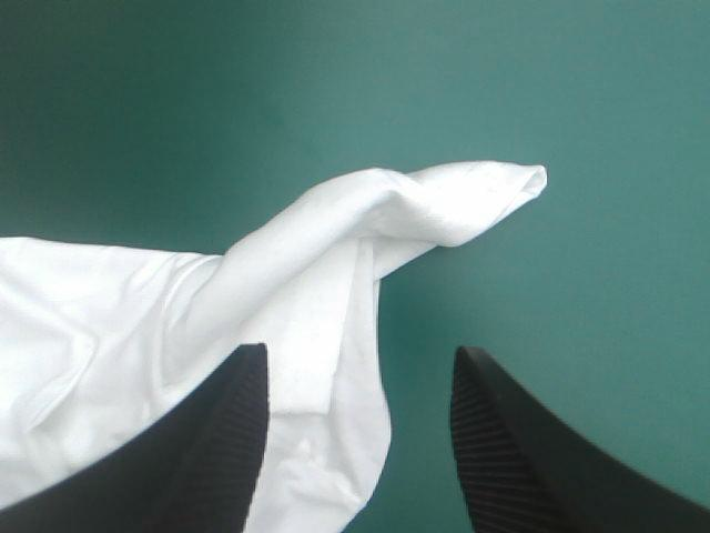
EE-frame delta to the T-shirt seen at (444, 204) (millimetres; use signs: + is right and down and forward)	(36, -7, 113)
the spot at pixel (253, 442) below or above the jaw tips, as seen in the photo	below
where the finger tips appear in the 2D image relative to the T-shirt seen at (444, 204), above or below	below
